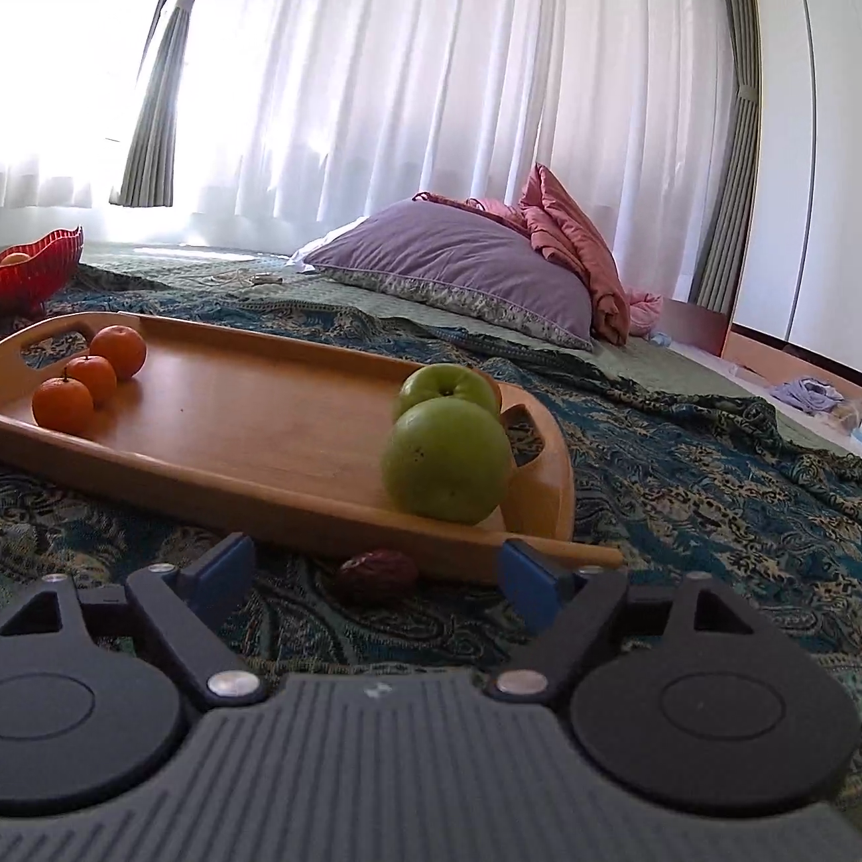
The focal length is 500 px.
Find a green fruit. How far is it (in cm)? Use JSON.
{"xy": [446, 459], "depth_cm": 18.7}
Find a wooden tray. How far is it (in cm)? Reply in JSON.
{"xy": [258, 435], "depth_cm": 27.2}
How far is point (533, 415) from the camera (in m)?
0.301
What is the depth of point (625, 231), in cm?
152.4
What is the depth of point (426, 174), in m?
1.569
